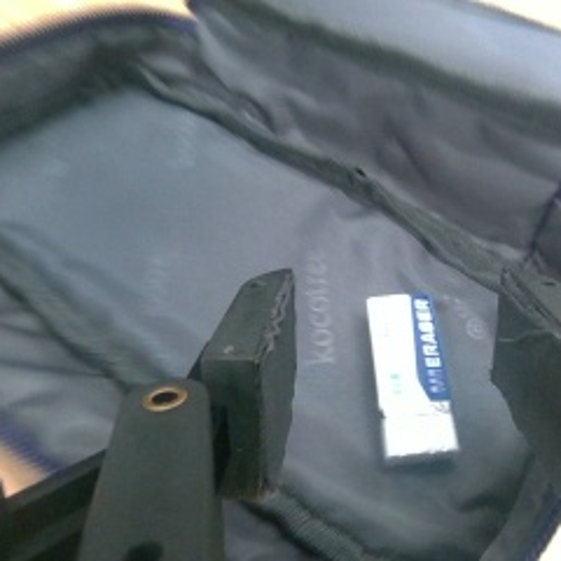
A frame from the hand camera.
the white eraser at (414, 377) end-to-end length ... 4 cm
